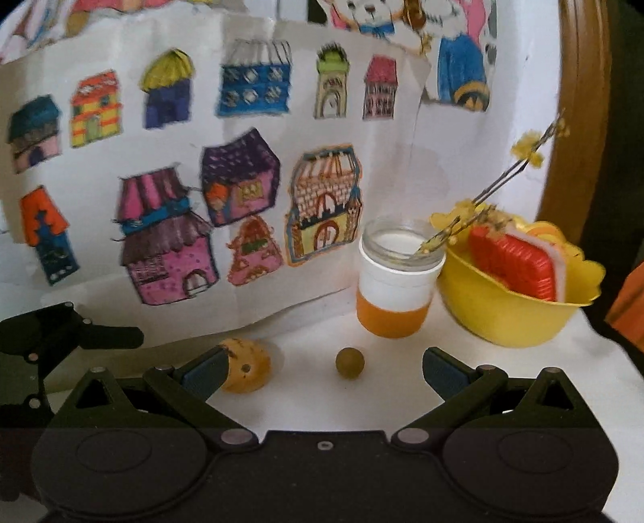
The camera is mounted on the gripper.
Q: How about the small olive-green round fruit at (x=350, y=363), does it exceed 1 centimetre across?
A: yes
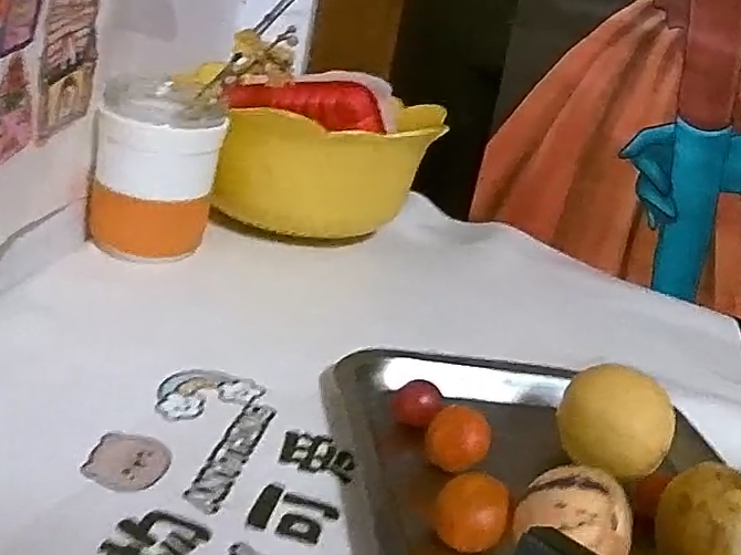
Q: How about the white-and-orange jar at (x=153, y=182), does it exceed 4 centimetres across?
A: yes
